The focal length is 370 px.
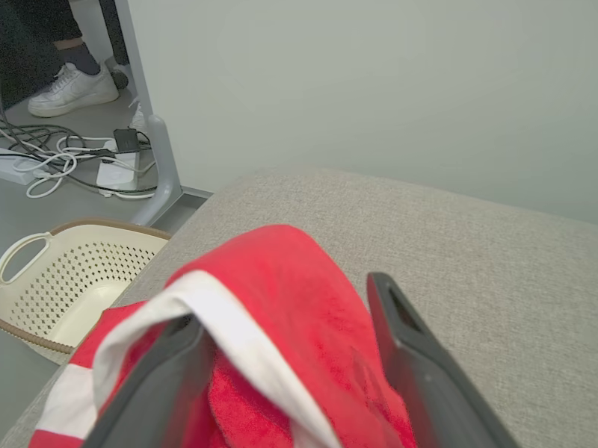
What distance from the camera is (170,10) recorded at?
59.8cm

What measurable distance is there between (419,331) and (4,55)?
151.1 cm

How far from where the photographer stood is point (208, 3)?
0.570m

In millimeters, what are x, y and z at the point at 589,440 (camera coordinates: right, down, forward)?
(154, 116, 185)

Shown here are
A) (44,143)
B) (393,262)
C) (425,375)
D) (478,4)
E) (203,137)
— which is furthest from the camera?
(44,143)

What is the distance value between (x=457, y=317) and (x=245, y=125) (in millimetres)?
550

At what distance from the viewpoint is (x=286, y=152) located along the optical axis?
697mm

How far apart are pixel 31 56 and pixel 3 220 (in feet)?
2.144

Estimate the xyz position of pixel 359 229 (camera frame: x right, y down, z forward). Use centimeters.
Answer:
(5.1, 0.6, 31.6)

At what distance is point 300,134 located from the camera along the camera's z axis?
664 mm

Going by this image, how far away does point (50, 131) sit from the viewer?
1.142 m

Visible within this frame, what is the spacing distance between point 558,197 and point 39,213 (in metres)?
1.061

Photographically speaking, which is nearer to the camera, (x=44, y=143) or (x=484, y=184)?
(x=484, y=184)

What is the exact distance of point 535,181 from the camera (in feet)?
1.896

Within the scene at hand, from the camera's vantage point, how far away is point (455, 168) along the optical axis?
61.0cm

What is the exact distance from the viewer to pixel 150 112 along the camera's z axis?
75.0 centimetres
